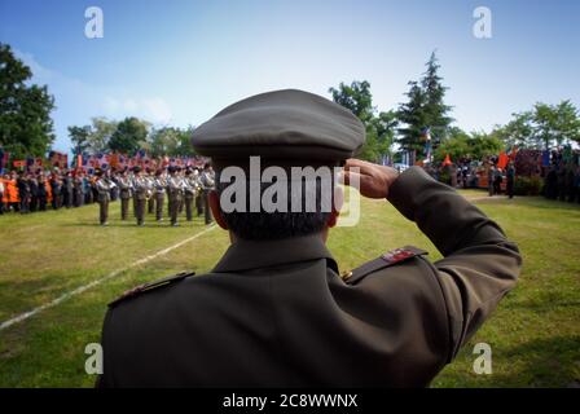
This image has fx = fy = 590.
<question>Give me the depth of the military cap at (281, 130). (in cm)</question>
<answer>about 88.4 cm</answer>
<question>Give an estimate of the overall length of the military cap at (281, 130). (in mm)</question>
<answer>about 269 mm</answer>
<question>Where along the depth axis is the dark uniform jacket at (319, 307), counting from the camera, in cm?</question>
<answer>about 82.1 cm</answer>
